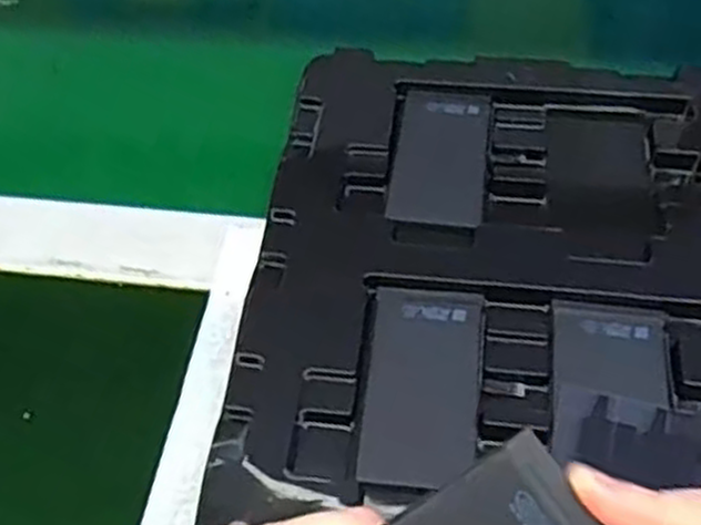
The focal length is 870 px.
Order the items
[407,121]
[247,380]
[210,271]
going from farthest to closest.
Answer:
[407,121] → [210,271] → [247,380]

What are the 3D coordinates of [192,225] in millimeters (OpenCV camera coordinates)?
(-74, -17, 404)

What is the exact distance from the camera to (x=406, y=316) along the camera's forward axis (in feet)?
1.180

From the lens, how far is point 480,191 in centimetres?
40.5

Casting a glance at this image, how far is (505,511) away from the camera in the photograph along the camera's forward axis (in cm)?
21.2

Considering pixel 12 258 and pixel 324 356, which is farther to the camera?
pixel 12 258

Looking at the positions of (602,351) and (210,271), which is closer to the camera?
(602,351)

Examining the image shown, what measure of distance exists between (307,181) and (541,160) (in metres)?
0.113

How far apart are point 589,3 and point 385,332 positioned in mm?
325

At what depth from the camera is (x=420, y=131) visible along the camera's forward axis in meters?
0.429

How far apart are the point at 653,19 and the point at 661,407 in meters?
0.325

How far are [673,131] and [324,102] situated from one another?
0.171 meters

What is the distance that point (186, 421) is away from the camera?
0.345 m

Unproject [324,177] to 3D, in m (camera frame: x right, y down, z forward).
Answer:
(-0.012, -0.040, 0.411)

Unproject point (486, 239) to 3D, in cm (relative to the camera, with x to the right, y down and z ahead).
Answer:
(6.0, -1.0, 38.2)

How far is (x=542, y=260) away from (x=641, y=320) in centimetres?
4.7

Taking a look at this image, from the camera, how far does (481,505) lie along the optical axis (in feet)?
0.700

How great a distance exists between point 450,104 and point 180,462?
223 millimetres

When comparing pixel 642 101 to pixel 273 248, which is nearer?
pixel 273 248

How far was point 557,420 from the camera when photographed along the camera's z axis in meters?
0.327

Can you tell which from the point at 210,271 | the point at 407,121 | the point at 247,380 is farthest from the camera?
the point at 407,121

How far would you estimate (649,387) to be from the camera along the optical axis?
1.100 ft

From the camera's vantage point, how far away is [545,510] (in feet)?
0.684
